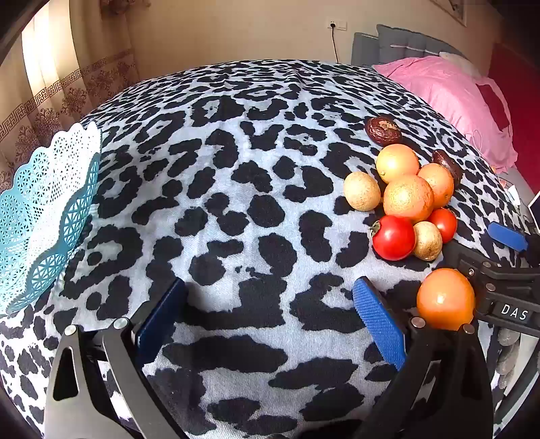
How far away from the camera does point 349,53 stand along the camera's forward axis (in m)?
1.185

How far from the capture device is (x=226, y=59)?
1172 millimetres

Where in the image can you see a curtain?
[50,68]

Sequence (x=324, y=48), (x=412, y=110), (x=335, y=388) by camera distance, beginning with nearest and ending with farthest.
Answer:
1. (x=335, y=388)
2. (x=412, y=110)
3. (x=324, y=48)

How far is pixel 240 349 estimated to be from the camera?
0.293ft

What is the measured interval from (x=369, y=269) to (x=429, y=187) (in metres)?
0.073

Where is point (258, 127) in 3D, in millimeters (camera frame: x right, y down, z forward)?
(-10, -99, 202)

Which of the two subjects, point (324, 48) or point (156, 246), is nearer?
point (156, 246)

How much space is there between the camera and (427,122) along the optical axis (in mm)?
238

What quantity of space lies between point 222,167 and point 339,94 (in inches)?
8.93

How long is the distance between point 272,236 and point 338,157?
102mm

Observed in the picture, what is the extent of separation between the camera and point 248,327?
0.097 m

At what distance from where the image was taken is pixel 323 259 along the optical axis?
4.74 inches

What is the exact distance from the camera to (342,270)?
0.381ft

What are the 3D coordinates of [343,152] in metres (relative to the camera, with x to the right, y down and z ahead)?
(0.070, -0.064, 0.178)

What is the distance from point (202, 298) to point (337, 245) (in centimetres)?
8.7

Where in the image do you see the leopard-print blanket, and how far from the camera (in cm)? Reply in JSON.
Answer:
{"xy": [256, 188], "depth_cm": 15.2}

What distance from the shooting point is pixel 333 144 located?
18.5cm

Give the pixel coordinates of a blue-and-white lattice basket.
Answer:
(44,209)

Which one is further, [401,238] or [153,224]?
[153,224]
